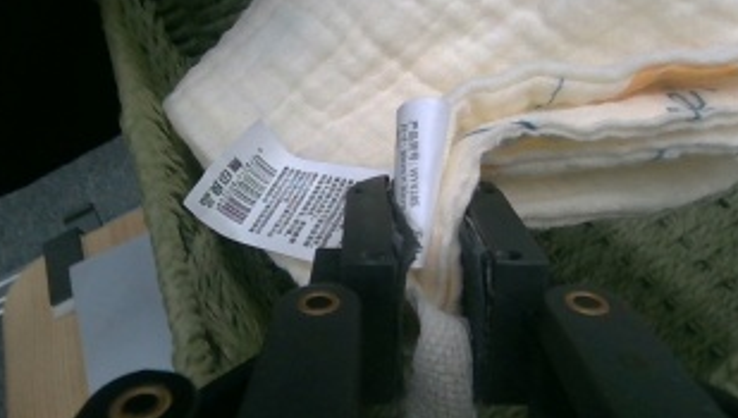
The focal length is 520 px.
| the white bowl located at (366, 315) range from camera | White bowl not visible. |
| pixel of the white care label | (280, 194) |
